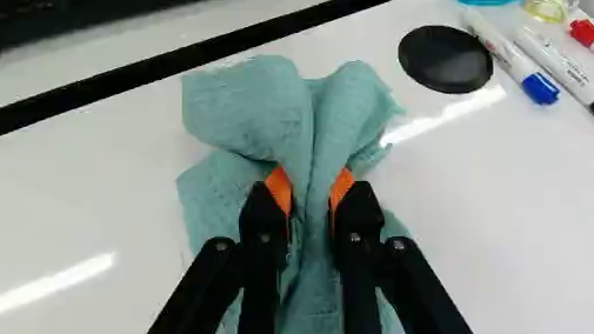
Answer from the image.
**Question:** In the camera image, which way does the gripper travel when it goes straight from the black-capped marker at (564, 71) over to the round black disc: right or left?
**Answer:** Left.

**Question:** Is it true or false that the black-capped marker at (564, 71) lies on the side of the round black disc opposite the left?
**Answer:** True.

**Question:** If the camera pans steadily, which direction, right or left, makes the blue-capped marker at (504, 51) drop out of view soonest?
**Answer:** Left.

